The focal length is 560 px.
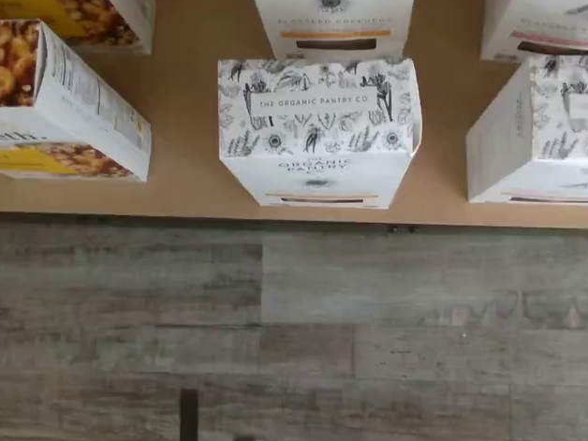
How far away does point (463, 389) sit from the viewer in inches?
21.85

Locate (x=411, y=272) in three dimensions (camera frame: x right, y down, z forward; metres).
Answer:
(0.121, 0.054, 0.578)

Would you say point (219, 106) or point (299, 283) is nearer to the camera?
point (219, 106)

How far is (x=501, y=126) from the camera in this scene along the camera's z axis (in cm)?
40.1

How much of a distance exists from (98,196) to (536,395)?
18.24 inches

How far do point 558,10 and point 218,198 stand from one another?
1.048 ft

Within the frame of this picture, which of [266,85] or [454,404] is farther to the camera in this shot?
[454,404]

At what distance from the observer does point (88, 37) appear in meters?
0.525

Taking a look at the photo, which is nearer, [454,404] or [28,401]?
[454,404]

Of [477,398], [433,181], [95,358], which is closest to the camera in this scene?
[433,181]

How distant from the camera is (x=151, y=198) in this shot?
0.538m

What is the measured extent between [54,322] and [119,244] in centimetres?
10.6

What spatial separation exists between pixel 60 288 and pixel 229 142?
0.356 metres

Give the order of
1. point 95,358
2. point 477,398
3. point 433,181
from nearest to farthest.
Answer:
point 433,181 < point 477,398 < point 95,358

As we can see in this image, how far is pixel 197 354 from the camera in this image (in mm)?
585

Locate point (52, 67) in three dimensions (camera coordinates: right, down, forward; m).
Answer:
(-0.151, -0.095, 0.359)

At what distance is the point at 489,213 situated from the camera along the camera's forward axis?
1.671ft

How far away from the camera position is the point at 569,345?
552mm

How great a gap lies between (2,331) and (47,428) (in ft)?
0.371

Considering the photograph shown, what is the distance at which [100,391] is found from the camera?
1.932 feet

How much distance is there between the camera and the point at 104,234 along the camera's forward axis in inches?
24.20

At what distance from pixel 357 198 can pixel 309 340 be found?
0.184 meters

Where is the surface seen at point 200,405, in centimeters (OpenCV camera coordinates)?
(-9.5, 18.9, 57.7)
